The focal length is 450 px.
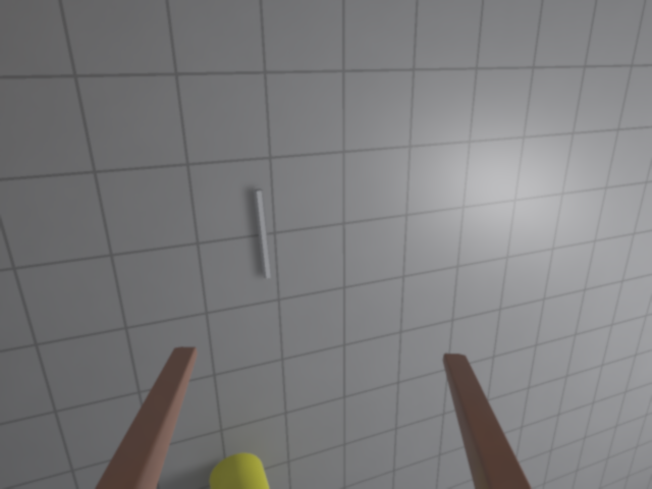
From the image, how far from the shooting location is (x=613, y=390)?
501 millimetres

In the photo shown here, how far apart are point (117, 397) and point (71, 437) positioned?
38 millimetres

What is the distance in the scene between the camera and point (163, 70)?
24.2cm

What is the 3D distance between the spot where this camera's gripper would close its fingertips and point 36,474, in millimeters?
257

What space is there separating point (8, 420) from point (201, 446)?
0.123 meters

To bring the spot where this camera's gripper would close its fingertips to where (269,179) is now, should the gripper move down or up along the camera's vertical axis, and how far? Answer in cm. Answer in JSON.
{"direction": "up", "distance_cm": 7.8}

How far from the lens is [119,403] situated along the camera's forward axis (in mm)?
297

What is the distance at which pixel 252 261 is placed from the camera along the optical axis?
0.297m

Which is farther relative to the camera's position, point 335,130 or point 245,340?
point 245,340

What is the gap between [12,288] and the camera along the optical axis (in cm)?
25.1

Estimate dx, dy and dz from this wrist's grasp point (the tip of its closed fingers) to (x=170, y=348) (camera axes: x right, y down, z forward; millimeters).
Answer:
(-100, 31, 143)

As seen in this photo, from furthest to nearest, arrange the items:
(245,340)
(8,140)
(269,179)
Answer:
(245,340)
(269,179)
(8,140)

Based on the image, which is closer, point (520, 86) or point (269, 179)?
point (269, 179)

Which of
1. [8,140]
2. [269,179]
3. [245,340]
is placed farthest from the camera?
[245,340]

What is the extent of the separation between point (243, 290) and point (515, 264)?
0.230 m

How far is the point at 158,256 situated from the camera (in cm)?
27.4

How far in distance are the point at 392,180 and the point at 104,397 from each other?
238 millimetres

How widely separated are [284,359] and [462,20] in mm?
260

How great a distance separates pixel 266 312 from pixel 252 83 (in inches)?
5.88

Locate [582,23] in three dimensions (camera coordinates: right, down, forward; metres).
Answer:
(0.185, -0.159, 0.326)

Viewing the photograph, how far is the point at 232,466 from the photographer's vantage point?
334 mm

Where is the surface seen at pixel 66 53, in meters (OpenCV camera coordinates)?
(-0.129, -0.095, 0.225)

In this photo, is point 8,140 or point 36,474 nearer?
point 8,140

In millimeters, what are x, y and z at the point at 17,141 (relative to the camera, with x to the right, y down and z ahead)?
(-156, -52, 230)

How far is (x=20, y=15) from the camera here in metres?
0.214

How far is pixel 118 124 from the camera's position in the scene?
243mm

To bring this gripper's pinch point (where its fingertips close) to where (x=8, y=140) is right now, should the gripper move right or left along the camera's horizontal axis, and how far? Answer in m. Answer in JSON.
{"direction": "left", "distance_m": 0.158}
